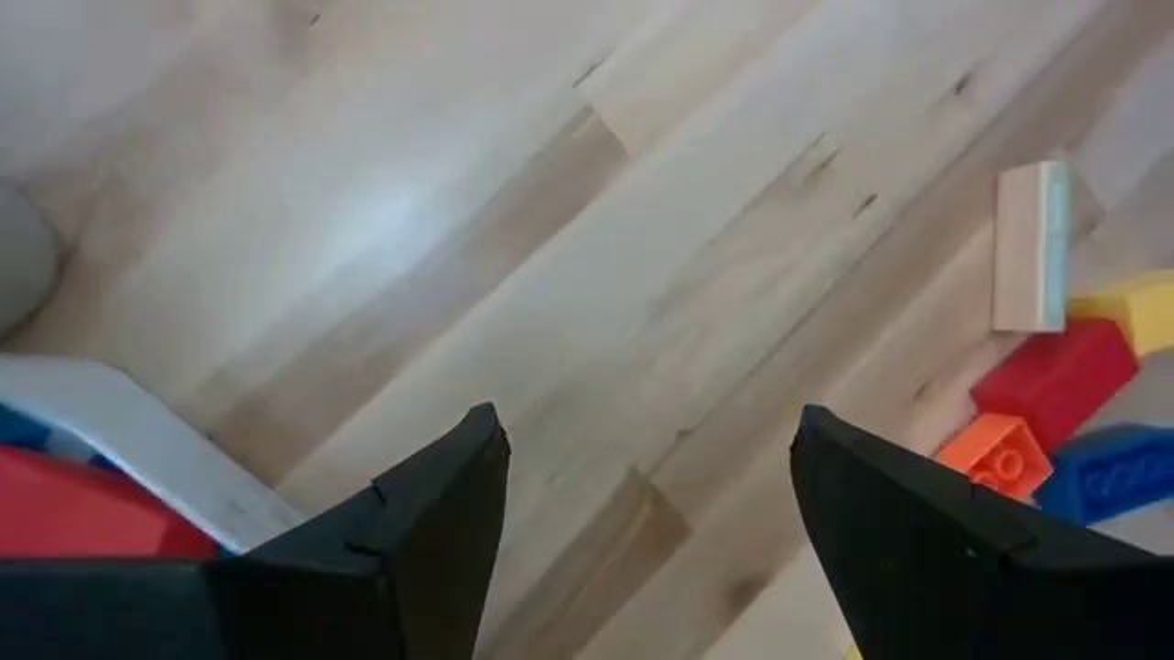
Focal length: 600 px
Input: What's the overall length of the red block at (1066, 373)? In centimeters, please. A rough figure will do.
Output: 6
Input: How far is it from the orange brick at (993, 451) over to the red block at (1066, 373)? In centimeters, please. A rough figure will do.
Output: 5
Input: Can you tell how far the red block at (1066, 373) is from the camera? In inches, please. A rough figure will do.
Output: 10
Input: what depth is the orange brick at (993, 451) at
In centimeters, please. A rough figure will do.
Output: 26
